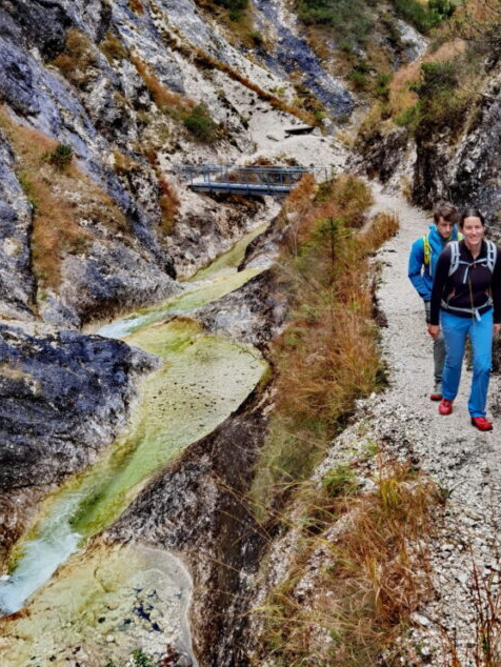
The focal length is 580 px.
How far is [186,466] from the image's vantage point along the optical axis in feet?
29.5

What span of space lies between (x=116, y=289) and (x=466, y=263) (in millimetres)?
13318

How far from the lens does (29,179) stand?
59.6ft

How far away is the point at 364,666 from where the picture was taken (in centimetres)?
420

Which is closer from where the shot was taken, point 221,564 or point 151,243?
point 221,564

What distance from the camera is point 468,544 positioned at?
15.8 feet

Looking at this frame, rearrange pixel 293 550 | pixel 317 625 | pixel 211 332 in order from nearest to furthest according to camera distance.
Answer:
pixel 317 625 → pixel 293 550 → pixel 211 332

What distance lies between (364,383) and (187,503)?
9.71 ft

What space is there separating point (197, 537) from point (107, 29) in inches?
1123

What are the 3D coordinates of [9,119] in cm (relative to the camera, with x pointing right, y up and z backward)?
(-826, 735, -1894)

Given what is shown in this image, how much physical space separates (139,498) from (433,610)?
18.7ft

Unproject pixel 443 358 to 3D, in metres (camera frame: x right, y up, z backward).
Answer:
(2.37, -0.28, -7.21)

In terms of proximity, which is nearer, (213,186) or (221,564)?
(221,564)

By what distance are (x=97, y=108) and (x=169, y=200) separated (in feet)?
16.7

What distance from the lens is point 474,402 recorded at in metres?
6.41

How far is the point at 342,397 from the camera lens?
7.68 metres

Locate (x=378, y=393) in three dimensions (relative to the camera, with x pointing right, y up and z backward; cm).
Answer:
(163, -74, -755)

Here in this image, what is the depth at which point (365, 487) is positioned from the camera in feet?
19.5

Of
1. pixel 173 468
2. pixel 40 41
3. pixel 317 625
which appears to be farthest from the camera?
pixel 40 41

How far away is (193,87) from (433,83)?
19308 millimetres

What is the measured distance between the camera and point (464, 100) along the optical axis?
1361 centimetres

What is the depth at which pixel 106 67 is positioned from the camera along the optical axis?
25204 mm

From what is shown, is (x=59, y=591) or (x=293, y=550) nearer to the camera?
(x=293, y=550)
